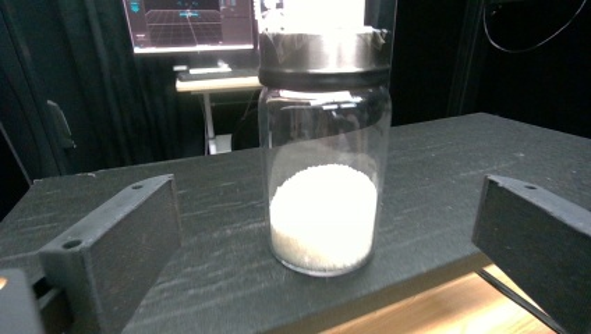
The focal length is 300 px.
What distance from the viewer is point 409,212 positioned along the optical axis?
19.2cm

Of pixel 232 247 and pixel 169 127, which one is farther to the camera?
pixel 169 127

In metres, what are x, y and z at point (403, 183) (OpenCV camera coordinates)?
(0.083, 0.012, 0.231)

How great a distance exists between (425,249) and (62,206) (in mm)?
238

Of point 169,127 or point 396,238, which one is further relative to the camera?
point 169,127

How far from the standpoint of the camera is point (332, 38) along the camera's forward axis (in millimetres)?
107

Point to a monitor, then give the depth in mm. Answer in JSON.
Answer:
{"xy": [188, 24], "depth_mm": 1676}

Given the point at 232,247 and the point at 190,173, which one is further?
the point at 190,173

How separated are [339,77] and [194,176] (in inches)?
7.09

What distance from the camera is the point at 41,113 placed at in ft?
3.942

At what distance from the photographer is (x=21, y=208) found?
0.210 metres

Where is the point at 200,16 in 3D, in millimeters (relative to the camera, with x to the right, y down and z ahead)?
(-535, -852, 1688)

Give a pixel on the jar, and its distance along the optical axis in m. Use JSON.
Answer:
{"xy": [322, 160], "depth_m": 0.125}

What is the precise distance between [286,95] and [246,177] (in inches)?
5.55

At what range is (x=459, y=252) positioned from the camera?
0.154 metres

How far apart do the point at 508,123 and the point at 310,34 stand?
37.3cm

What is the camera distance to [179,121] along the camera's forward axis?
2.002m

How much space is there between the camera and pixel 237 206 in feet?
0.677

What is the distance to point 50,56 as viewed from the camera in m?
1.362
